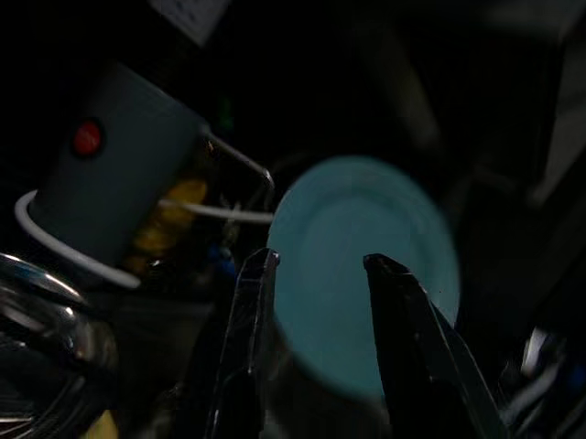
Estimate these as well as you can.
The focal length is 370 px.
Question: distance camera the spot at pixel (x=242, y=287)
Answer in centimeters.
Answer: ~8.4 cm

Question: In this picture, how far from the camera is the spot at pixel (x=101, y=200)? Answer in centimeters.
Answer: ~39.5 cm

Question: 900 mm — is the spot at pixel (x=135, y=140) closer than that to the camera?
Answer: Yes

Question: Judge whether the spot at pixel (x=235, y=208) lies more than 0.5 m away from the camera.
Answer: Yes

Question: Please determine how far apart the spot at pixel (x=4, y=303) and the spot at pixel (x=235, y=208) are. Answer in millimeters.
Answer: ~384 mm

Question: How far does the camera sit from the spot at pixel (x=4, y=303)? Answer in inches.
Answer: ~10.5 in

